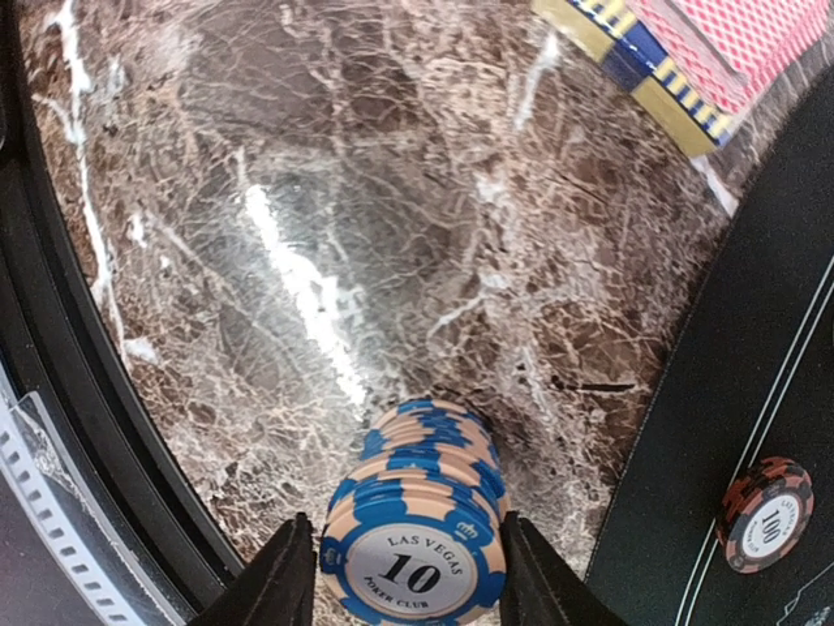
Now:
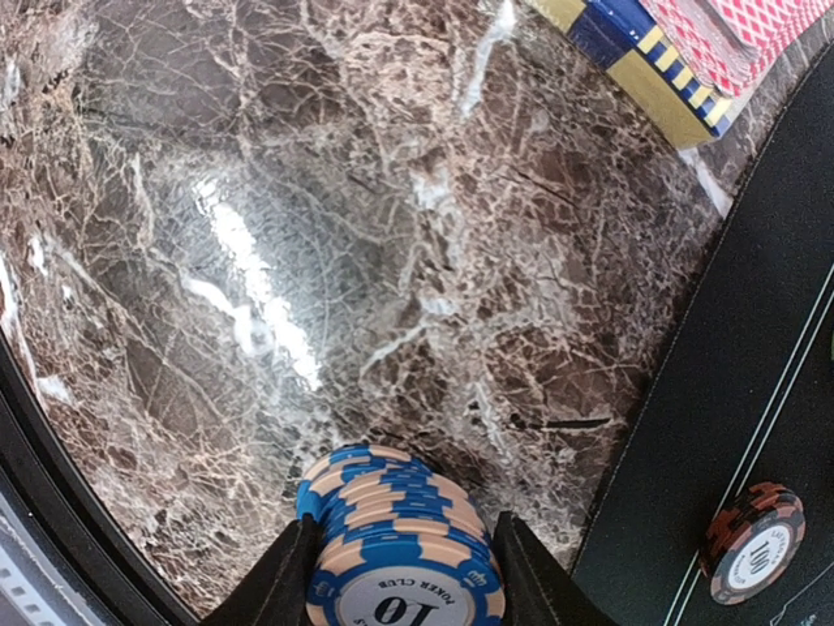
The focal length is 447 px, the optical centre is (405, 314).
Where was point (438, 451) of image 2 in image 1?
[489, 407]
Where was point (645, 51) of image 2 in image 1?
[660, 77]
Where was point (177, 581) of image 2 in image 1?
[237, 534]
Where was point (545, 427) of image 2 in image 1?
[580, 388]
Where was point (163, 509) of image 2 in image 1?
[235, 461]
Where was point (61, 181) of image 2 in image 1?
[166, 167]
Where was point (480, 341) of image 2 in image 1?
[527, 311]
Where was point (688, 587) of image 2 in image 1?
[706, 557]
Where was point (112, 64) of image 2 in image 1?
[217, 70]
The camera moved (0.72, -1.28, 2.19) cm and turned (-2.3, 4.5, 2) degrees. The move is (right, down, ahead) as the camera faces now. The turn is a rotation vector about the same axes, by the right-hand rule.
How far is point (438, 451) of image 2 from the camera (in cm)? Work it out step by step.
Match in image 1: (489, 407)
Lens distortion: small
Corrected for the turn = (489, 407) rotated by (2.3, -4.5, -2) degrees = (455, 385)
Shift in y = 385 − 451 = -66 px
Pixels from centre = 385 − 314 = 71 px
Depth = (focal length × move down − pixels from centre × move ahead) ÷ shift = (447 × (-1.28) − 71 × 2.19) ÷ (-66) = (-572.16 − 155.49) ÷ (-66) = -727.65 ÷ (-66) = 11.0 cm
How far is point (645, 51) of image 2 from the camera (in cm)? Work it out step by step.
Match in image 1: (660, 77)
Lens distortion: too large to triangulate
Depth ≈ 7.0 cm
